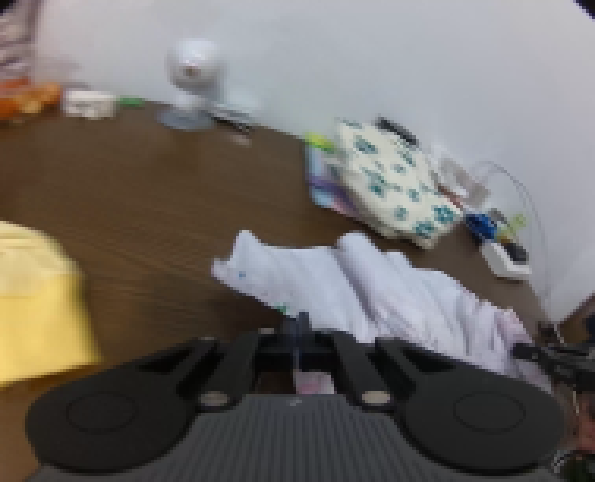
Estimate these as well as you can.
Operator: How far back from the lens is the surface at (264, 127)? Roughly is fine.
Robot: 0.42 m, roughly.
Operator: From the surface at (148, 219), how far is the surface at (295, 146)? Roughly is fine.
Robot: 0.27 m or so.
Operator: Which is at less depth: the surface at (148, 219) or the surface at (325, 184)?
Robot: The surface at (148, 219) is closer.
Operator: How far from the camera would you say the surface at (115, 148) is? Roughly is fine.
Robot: 0.26 m from the camera.
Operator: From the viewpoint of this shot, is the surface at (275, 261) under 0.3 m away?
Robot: yes
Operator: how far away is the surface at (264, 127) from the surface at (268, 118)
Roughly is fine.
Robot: Estimated: 0.04 m.
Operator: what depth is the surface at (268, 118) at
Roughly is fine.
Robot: It's about 0.44 m away.
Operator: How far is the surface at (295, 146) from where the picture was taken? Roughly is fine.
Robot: About 0.41 m.
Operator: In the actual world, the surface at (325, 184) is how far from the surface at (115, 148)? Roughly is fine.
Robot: About 0.26 m, straight-line.
